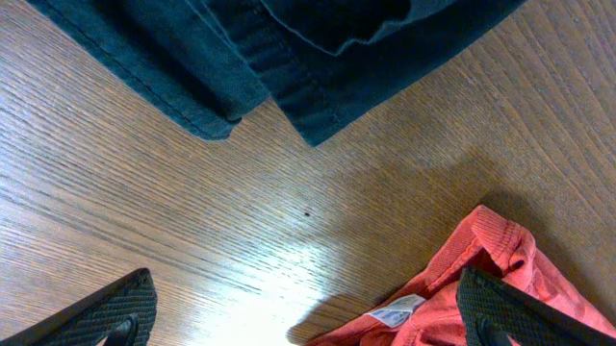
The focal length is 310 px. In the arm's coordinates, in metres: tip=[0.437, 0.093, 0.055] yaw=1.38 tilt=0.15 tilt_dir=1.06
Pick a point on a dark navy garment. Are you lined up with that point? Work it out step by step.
Dark navy garment: at (210, 56)
Going straight down, the gripper lands at: (288, 180)
Offset right in the image: about -0.024 m
Offset up in the image: about 0.062 m
Image right, in the arm's axes = (cos(yaw), sin(yaw)) = (cos(1.38), sin(1.38)) = (0.190, 0.982)
Image up, in the arm's axes = (-sin(yaw), cos(yaw)) = (-0.982, 0.190)
Move = offset right * image right + offset up * image up = -0.024 * (0.190, 0.982) + 0.062 * (-0.982, 0.190) = (-0.065, -0.012) m
Target = tip + move = (0.437, 0.093) + (-0.065, -0.012) = (0.372, 0.081) m
Distance to move = sqrt((-0.065)^2 + (-0.012)^2) = 0.066 m
Lined up (within 0.02 m)? 0.066 >= 0.02, so no
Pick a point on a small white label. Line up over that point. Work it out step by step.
Small white label: at (392, 313)
Going straight down, the gripper lands at: (288, 180)
Offset right in the image: about 0.066 m
Offset up in the image: about -0.102 m
Image right, in the arm's axes = (cos(yaw), sin(yaw)) = (cos(1.38), sin(1.38)) = (0.190, 0.982)
Image up, in the arm's axes = (-sin(yaw), cos(yaw)) = (-0.982, 0.190)
Move = offset right * image right + offset up * image up = 0.066 * (0.190, 0.982) + (-0.102) * (-0.982, 0.190) = (0.113, 0.045) m
Target = tip + move = (0.437, 0.093) + (0.113, 0.045) = (0.550, 0.138) m
Distance to move = sqrt(0.113^2 + 0.045^2) = 0.122 m
Already lined up (within 0.02 m)? 0.122 >= 0.02, so no
